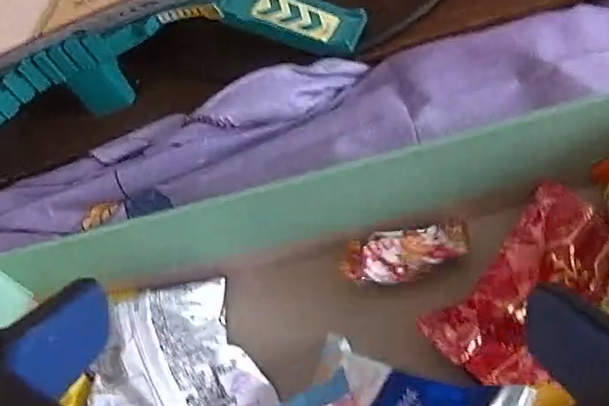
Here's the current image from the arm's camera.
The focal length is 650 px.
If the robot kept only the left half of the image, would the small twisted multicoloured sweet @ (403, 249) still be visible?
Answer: No.
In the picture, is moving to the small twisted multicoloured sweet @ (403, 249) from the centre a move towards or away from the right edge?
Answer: Towards.
